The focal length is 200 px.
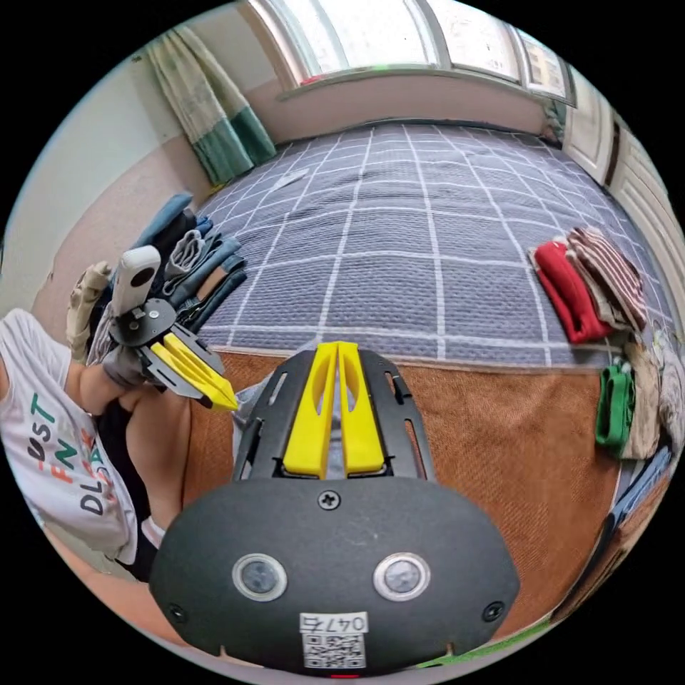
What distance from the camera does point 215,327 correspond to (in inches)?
17.26

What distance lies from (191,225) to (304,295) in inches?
20.19

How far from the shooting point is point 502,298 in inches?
12.15

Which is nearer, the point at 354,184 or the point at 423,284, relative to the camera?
the point at 423,284

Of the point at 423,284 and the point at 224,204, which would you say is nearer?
the point at 423,284

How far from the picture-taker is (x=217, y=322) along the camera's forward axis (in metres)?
0.443

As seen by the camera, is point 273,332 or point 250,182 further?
point 250,182

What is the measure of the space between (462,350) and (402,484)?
310mm

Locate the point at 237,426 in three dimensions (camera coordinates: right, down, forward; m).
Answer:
(-0.207, 0.149, 0.332)

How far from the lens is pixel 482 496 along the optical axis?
0.213 meters

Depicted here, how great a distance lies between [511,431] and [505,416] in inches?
1.07

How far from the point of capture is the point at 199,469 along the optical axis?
32.5 cm

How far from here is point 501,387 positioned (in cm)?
26.3

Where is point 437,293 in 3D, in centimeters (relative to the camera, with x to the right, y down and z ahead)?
(17.0, -10.2, 34.4)

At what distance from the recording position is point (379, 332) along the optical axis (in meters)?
0.341

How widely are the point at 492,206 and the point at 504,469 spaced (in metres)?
0.634

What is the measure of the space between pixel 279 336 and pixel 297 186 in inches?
25.66

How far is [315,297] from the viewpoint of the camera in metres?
0.398

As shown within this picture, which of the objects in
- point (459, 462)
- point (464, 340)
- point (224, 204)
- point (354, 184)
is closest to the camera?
point (459, 462)

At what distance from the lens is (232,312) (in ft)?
1.443

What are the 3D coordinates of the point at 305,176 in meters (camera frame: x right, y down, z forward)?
(-0.168, -0.712, 0.643)

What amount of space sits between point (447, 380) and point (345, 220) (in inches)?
17.92

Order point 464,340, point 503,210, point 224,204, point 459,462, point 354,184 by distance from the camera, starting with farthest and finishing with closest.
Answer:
1. point 224,204
2. point 354,184
3. point 503,210
4. point 464,340
5. point 459,462
